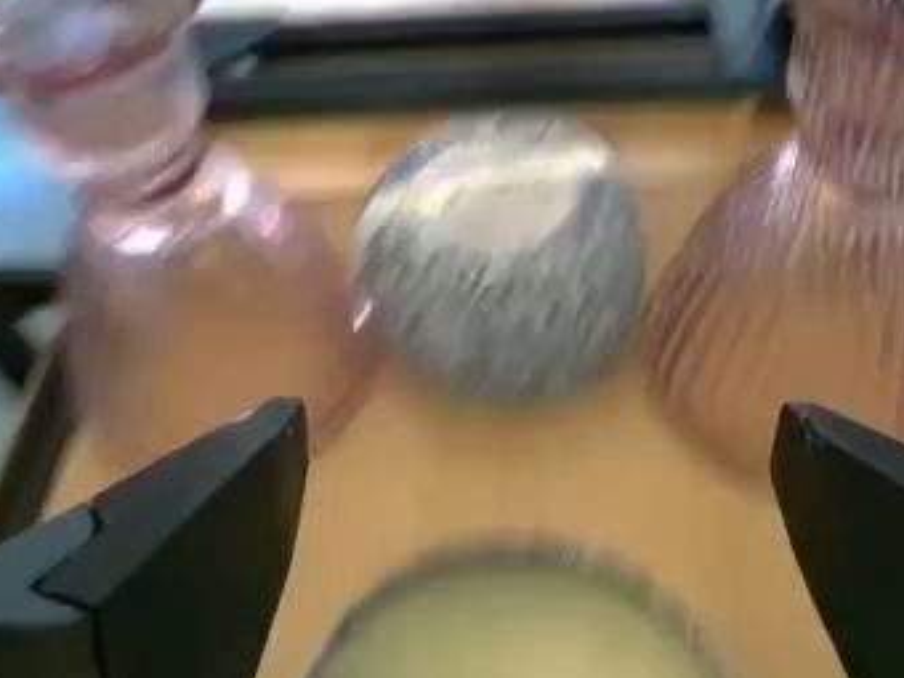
> Moving forward 7 cm along where it's aimed, does the hand stay short of the pink ribbed holder seen at 876,200? Yes or no?
No
> Find the left/right offset of the pink ribbed holder seen at 876,200 relative to the tips of the gripper. Roughly is fine. Reply in plain English.
I'd say 6 cm right.
> Distance from the jaw tips to the silvery round holder seen at 503,280 along the approach axis? Roughly is fine. Reply in plain English.
About 5 cm.
